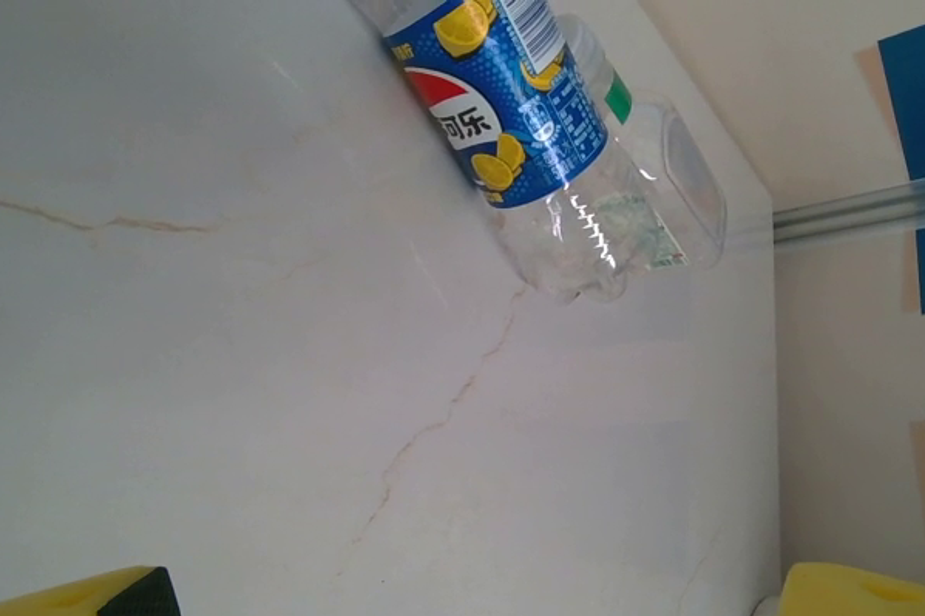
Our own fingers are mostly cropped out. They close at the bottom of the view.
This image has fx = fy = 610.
Prompt: Tell me the along-axis distance from the gripper's tips to the blue-label bottle seen at (504, 108). (in centimetres) Answer in JSON.
Response: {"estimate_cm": 16.8}

Prompt: From the camera's perspective on the wrist, up or down to point at the blue-label bottle seen at (504, 108)? Answer in JSON.
Response: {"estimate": "up"}

Prompt: can u tell if the blue-label bottle seen at (504, 108) is left or right of gripper
Answer in JSON.
Response: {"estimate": "right"}

